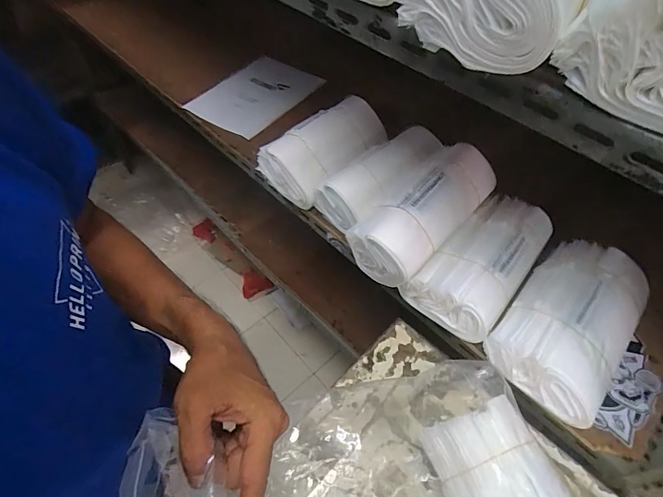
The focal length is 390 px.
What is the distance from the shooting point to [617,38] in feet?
0.917

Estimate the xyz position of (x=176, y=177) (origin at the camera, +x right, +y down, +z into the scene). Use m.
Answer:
(-0.521, -0.240, 1.307)

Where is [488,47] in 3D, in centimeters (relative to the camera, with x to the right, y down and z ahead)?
(13.4, -17.1, 33.2)

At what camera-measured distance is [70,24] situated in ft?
3.789

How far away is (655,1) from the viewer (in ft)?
0.830

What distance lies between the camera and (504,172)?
2.868 ft

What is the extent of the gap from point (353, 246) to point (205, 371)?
393 mm

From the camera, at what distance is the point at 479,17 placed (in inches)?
12.49

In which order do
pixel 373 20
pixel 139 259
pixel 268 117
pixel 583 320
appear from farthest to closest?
pixel 268 117, pixel 583 320, pixel 373 20, pixel 139 259

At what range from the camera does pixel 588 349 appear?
0.515 metres

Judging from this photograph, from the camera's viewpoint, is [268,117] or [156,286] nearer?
[156,286]

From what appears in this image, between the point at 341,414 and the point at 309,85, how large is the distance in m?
0.816

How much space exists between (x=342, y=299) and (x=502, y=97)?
74.5 centimetres

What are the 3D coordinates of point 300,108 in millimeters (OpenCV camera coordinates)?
(-79, -351, 976)

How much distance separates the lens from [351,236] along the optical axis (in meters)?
0.639

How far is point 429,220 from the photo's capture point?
599mm

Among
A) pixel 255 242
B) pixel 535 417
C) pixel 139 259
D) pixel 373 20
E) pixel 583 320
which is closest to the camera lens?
pixel 139 259

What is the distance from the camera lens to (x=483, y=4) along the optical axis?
1.009 feet

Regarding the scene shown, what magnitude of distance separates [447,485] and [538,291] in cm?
29.7

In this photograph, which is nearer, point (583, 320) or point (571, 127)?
point (571, 127)

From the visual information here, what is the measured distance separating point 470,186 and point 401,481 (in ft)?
1.431

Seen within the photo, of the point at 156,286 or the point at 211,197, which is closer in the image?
the point at 156,286

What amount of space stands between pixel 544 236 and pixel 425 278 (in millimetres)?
232
